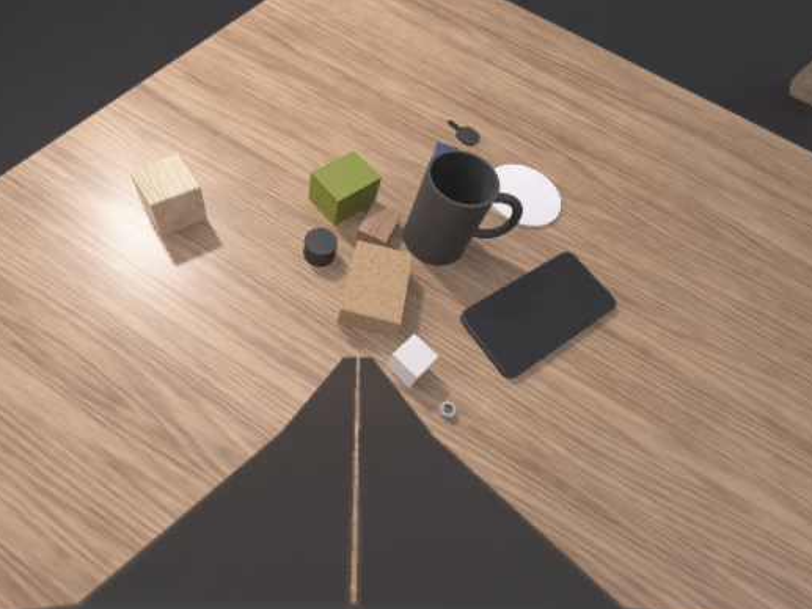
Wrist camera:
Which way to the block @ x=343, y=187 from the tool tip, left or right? left
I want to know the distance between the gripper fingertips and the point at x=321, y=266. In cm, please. 29.5 cm
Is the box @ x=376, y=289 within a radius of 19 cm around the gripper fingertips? no
